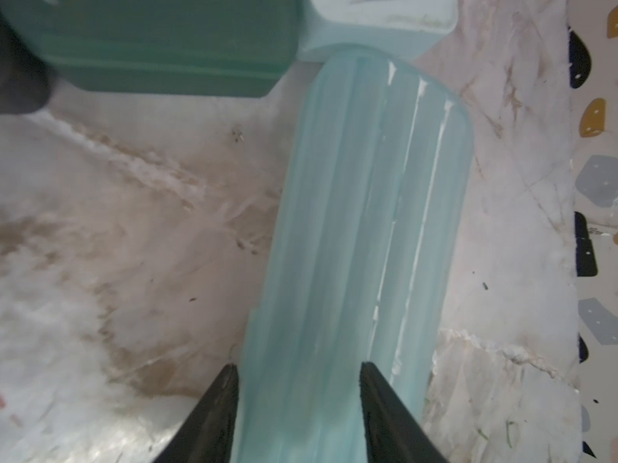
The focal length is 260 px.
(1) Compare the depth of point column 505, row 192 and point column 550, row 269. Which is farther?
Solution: Comparing how far point column 505, row 192 and point column 550, row 269 are from the camera, the farther is point column 550, row 269.
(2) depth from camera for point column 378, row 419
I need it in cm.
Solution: Along the camera's viewing axis, point column 378, row 419 is 8 cm out.
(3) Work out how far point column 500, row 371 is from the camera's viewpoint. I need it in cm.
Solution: The distance from the camera to point column 500, row 371 is 17 cm.
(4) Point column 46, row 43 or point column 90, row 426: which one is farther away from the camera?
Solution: Measured from the camera, the farther of point column 46, row 43 and point column 90, row 426 is point column 90, row 426.
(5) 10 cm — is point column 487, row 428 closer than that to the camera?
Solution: No
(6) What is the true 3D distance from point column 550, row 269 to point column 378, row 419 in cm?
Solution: A string stretched from point column 550, row 269 to point column 378, row 419 would measure 18 cm.
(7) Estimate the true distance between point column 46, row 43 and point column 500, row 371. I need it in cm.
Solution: Measured in 3D, the distance from point column 46, row 43 to point column 500, row 371 is 24 cm.
